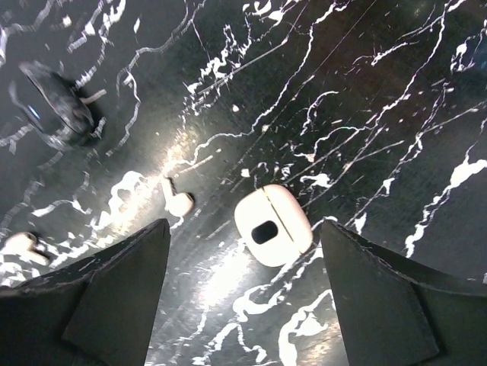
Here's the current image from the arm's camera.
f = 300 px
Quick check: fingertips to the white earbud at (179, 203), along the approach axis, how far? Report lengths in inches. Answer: 2
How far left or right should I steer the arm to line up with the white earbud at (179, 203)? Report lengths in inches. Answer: left 2
